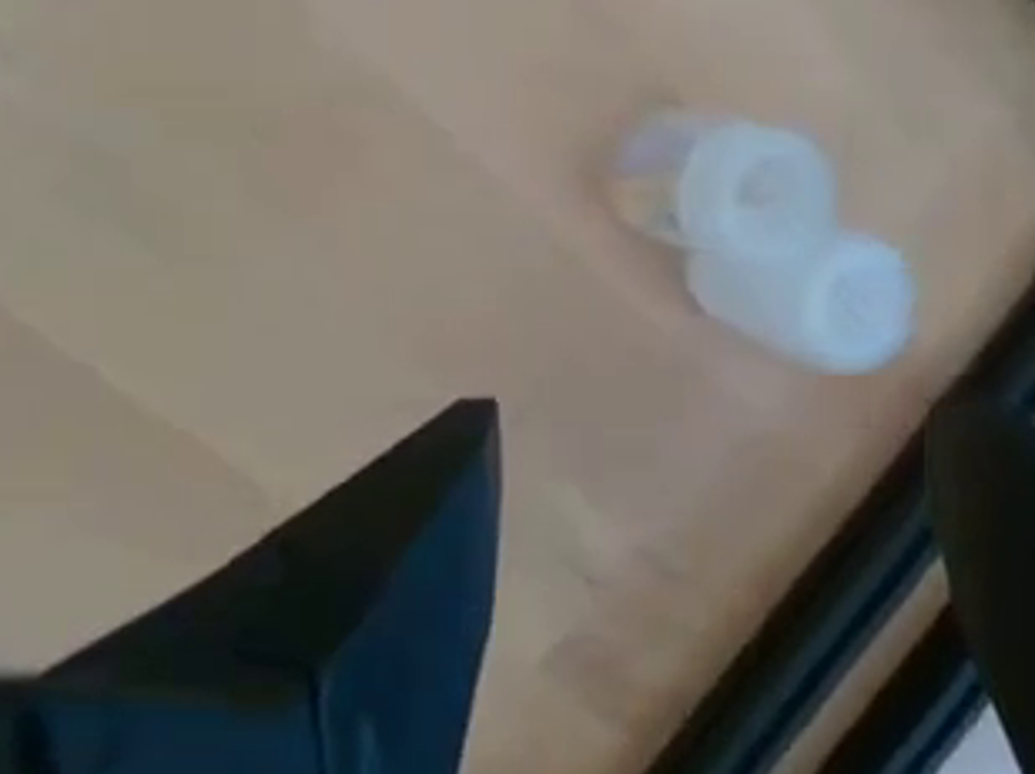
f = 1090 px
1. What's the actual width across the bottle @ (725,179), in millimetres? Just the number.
29
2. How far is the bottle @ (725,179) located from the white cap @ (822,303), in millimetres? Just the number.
36
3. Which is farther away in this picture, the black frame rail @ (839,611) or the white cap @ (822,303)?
black frame rail
